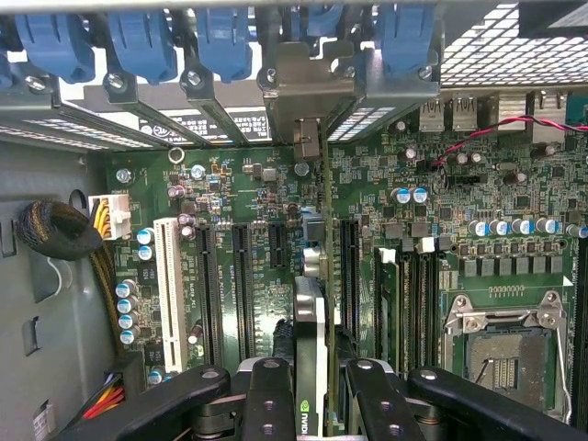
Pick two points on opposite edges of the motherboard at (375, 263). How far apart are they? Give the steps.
Physical size ≈ 27.5 cm
Opposite edges: (115, 248), (576, 276)
Apparent size = √((576 − 115)² + (276 − 248)²) = 462 px
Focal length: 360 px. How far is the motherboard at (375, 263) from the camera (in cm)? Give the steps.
Distance from the camera = focal length × physical size / apparent size = 360 × 27.5 / 462 = 21.4 cm
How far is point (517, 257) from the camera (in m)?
0.211
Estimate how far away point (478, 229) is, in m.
0.206
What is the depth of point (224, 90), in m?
0.102
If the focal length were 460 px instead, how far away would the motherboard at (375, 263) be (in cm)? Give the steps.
Distance from the camera = focal length × physical size / apparent size = 460 × 27.5 / 462 = 27.4 cm
